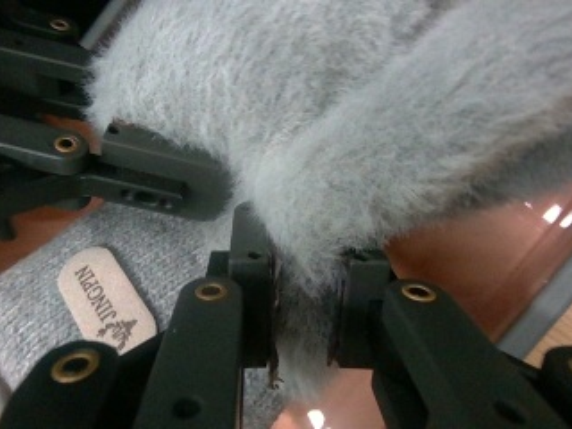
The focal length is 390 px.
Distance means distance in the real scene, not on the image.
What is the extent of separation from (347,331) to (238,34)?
0.241 feet

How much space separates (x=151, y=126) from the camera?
0.098 metres

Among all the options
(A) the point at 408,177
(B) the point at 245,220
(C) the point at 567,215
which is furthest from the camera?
(C) the point at 567,215

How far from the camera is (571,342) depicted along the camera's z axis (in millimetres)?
146

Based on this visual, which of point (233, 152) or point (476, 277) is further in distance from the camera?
point (476, 277)

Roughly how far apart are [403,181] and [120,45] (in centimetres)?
7.6

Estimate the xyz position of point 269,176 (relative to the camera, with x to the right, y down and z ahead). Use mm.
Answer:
(-4, -10, 100)

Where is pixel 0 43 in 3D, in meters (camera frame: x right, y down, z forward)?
(-0.080, -0.048, 0.102)

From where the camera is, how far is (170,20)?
94 millimetres

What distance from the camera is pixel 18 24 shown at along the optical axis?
11.3cm

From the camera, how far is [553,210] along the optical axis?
0.158 metres

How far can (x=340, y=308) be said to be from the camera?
3.20 inches

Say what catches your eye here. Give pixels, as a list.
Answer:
- tan label (102, 299)

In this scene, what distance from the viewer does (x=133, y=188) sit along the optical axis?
0.098 m

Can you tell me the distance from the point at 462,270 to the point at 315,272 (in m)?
0.102

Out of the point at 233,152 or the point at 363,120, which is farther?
the point at 233,152

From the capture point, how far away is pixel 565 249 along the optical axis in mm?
154
